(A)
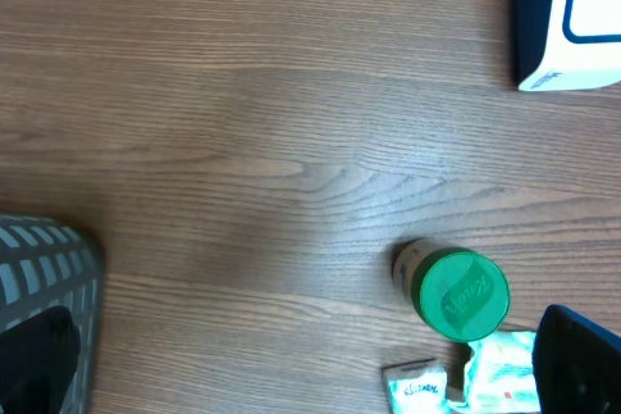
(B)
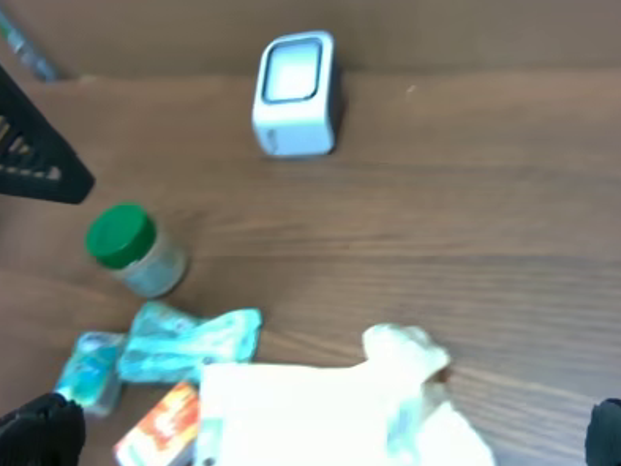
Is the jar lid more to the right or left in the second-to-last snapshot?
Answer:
right
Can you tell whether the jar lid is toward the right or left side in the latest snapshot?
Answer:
left
